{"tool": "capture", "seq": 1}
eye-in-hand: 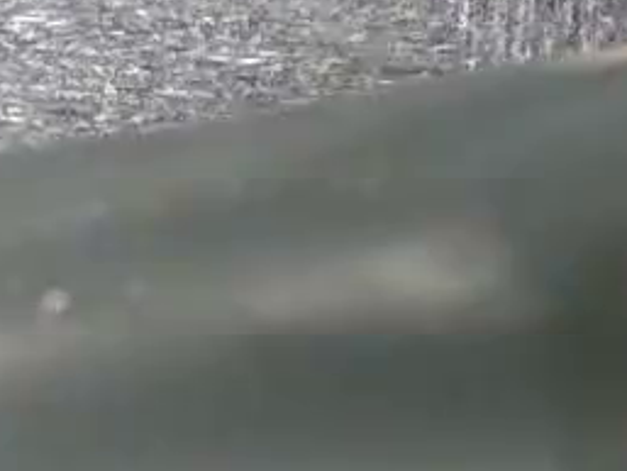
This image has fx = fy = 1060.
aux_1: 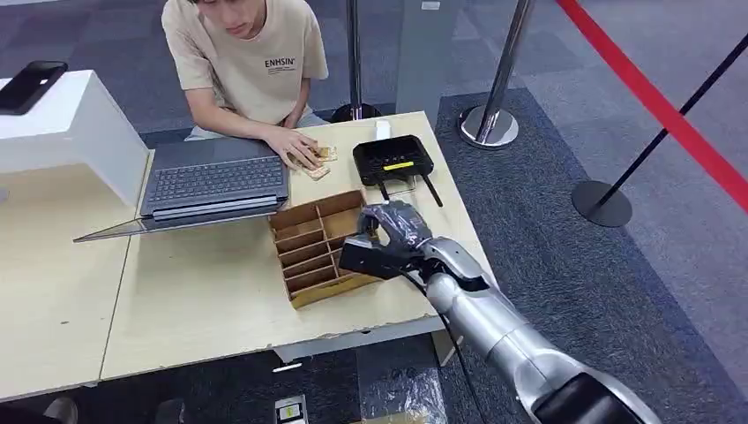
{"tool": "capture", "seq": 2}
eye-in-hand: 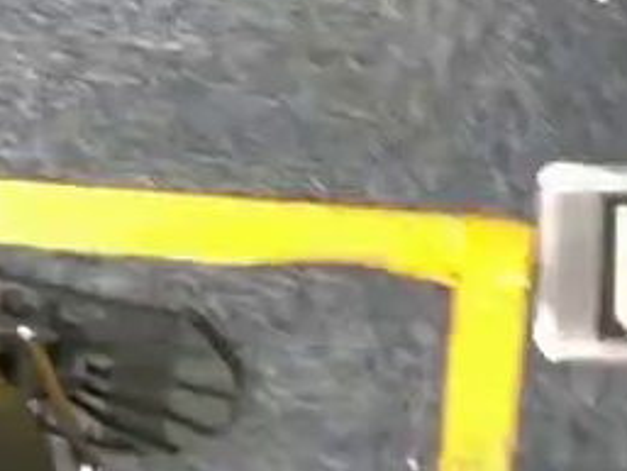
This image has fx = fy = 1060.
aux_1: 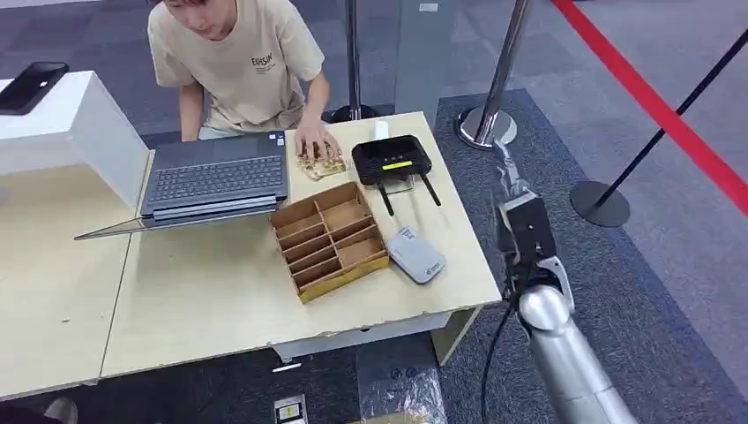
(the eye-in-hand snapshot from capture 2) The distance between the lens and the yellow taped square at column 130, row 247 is 732 millimeters.
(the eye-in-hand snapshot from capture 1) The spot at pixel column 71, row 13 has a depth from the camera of 742 millimeters.
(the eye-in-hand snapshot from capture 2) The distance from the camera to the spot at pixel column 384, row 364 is 724 millimeters.
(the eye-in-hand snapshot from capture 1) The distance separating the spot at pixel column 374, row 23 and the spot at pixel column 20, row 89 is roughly 268 millimeters.
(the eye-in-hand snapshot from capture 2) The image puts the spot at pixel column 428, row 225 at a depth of 702 millimeters.
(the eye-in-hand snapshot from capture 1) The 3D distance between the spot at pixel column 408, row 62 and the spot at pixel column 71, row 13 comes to 246 millimeters.
